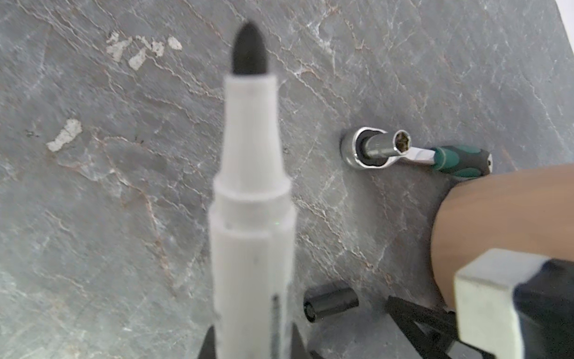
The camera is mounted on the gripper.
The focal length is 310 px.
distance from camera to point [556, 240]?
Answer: Estimated at 20.3 centimetres.
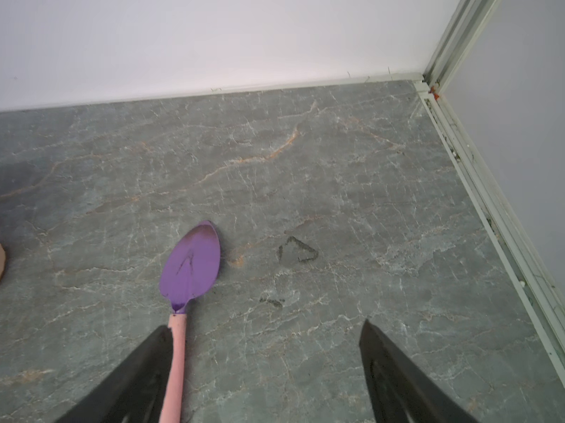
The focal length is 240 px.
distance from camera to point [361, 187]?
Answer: Estimated at 33.7 centimetres.
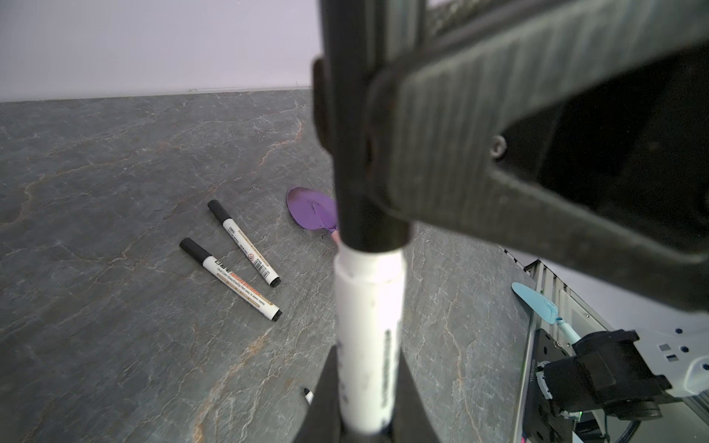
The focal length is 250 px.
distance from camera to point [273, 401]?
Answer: Estimated at 24.3 centimetres.
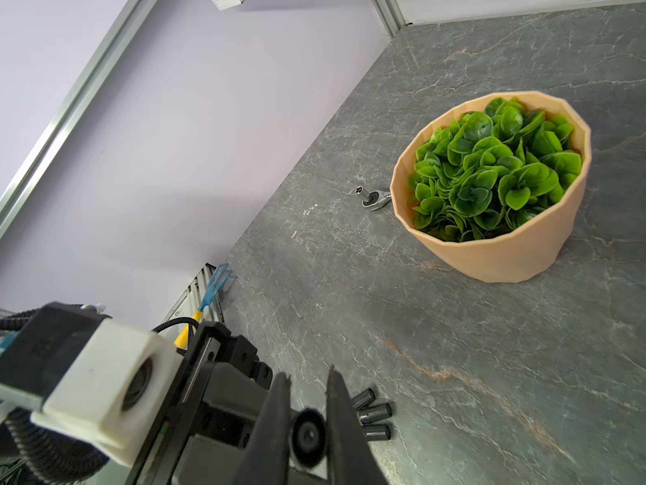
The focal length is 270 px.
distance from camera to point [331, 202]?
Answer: Estimated at 50.6 centimetres.
